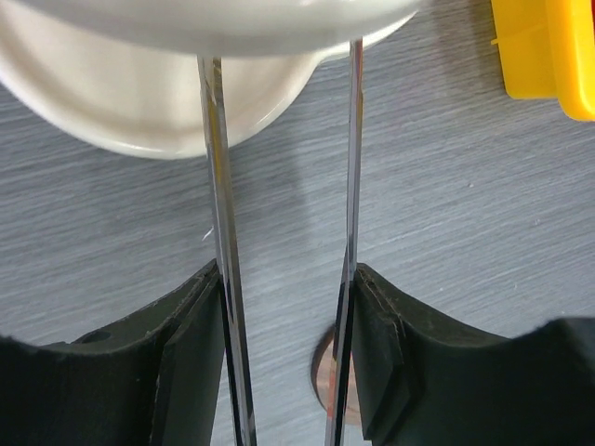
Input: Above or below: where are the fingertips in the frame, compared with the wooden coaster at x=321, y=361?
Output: above
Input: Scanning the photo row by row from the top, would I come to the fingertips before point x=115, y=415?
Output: yes
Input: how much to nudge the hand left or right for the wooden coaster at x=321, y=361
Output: 1.8 centimeters to the right
